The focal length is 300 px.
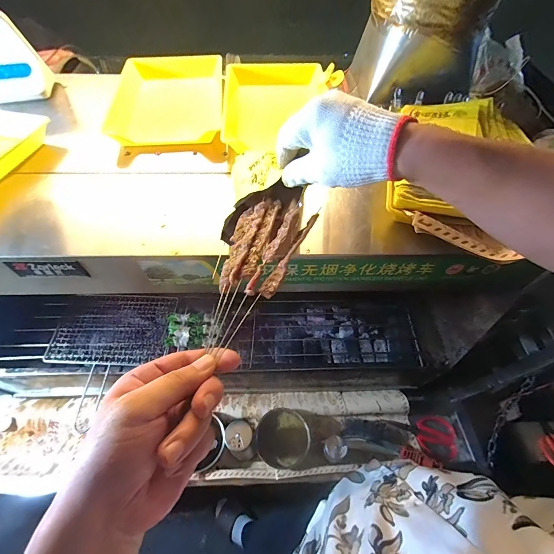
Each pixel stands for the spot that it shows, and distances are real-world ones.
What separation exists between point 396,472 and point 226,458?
1.541 feet

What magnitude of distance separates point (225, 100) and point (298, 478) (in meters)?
0.827

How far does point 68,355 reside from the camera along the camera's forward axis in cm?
68.7

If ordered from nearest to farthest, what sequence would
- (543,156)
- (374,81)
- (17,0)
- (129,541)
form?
(129,541) → (543,156) → (374,81) → (17,0)

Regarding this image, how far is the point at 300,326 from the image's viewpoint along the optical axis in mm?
824

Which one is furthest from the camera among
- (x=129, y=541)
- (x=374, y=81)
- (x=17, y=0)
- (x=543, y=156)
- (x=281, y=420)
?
(x=17, y=0)

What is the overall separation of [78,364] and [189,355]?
1.940 ft

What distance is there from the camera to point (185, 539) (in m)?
1.080

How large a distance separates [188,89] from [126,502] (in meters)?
0.799

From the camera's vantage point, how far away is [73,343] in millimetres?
702

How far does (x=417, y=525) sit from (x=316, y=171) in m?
0.367

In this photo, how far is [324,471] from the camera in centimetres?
70.7

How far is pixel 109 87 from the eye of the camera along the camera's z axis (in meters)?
0.699

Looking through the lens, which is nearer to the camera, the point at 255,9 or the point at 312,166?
the point at 312,166

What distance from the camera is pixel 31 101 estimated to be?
61.0 cm

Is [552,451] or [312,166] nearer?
[312,166]

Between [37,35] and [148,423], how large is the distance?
1664 mm

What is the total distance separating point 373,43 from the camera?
1.845 ft

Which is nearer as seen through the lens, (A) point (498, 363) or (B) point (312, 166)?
(B) point (312, 166)

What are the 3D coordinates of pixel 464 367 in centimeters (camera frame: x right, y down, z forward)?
(48.8, 23.5, 77.4)

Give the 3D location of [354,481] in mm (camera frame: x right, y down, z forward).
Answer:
(114, 303, 440)

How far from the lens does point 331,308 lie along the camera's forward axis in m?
0.859

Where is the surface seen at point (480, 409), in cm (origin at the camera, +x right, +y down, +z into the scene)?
(66.7, 43.4, 97.4)
